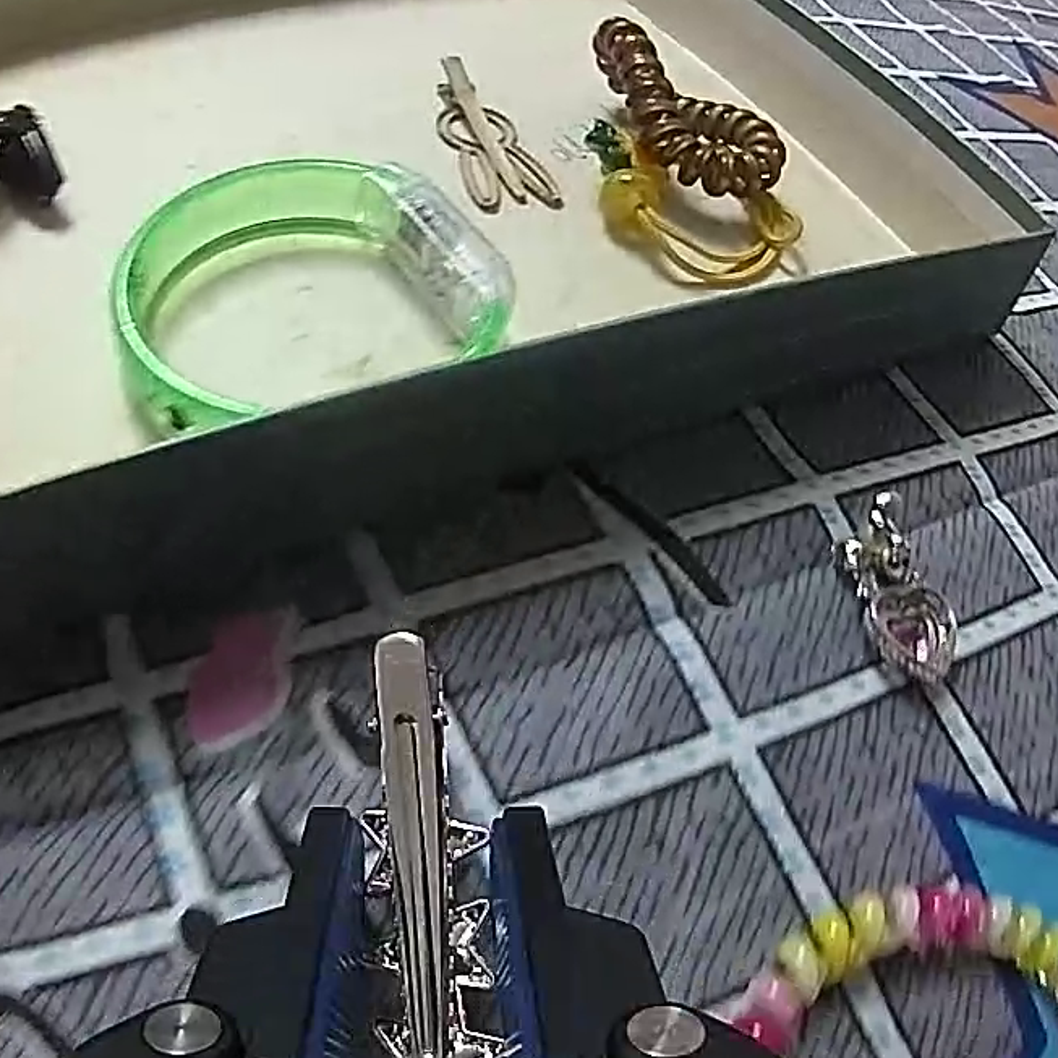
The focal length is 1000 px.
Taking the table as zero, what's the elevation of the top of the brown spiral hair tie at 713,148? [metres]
0.031
